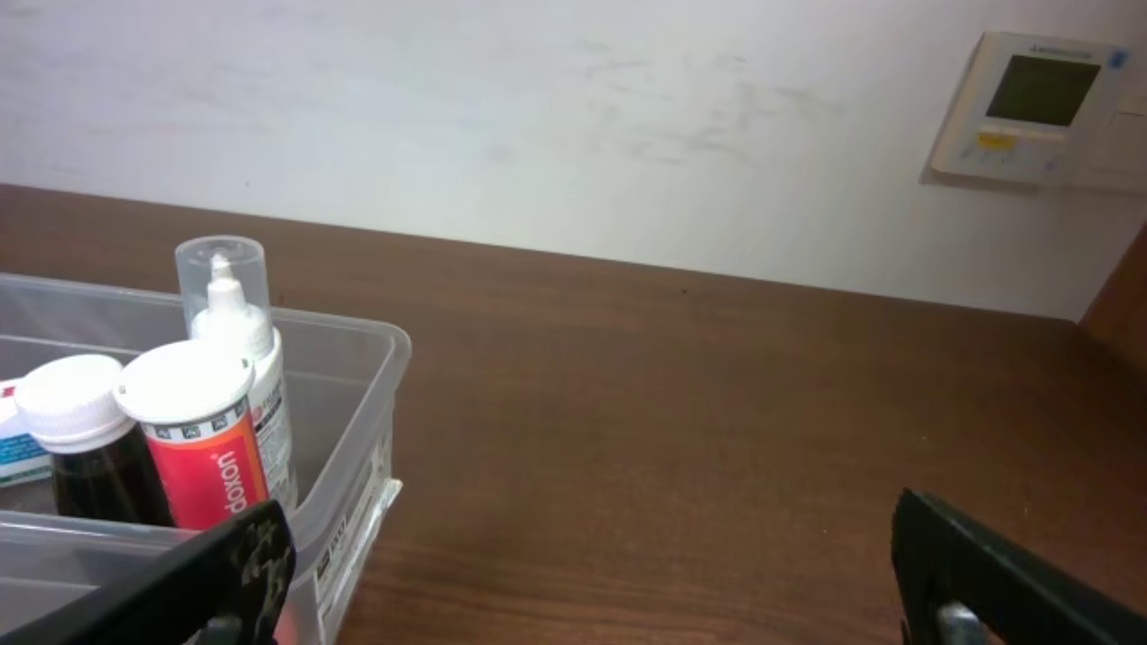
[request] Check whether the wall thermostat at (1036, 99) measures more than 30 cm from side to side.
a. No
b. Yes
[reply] a
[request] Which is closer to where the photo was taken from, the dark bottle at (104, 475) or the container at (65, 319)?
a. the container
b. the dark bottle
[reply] b
